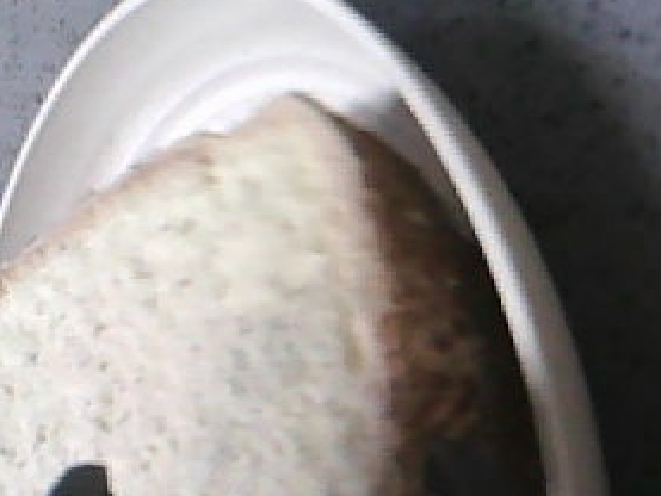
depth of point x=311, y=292 Looks like 0.145 m.
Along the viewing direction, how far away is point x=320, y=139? Somewhere near 0.152 m.
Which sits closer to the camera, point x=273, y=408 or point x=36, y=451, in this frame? Point x=273, y=408 is closer.
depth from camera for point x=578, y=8 Approximately 0.166 m.
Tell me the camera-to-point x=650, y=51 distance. About 0.157 m.
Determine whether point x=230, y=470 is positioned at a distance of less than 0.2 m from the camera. Yes.
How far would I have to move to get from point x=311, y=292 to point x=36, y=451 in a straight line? Approximately 0.061 m.
